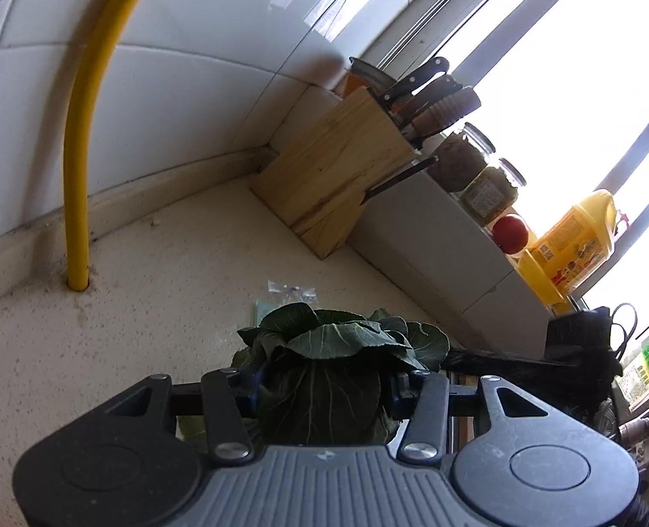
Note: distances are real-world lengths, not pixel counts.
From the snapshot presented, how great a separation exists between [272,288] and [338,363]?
0.239m

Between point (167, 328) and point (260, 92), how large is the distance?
290mm

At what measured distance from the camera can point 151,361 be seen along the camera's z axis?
203mm

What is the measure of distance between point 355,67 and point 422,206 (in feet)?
0.808

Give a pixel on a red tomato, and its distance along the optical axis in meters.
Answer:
[510, 234], 0.490 meters

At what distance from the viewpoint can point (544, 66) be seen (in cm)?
42.8

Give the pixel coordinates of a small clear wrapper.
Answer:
(290,288)

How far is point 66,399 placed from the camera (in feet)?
0.460

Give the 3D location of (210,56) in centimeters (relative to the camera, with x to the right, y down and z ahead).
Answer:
(-9.7, -17.9, 22.1)

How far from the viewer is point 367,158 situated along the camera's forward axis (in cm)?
37.8

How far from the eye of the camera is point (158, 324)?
22.7cm

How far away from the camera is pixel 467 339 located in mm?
544

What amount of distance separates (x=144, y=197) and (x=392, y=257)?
0.385 m

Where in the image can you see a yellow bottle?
(572, 245)

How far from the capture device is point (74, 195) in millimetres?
156

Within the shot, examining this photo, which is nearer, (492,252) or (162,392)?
(162,392)

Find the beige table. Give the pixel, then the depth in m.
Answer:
(159,292), 0.247 m

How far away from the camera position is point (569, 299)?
19.99 inches

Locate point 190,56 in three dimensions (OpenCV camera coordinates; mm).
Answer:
(-106, -166, 200)

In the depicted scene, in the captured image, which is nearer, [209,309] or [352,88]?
[209,309]

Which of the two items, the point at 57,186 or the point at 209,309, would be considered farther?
the point at 209,309

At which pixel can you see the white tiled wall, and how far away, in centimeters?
(185, 90), 23.0 centimeters
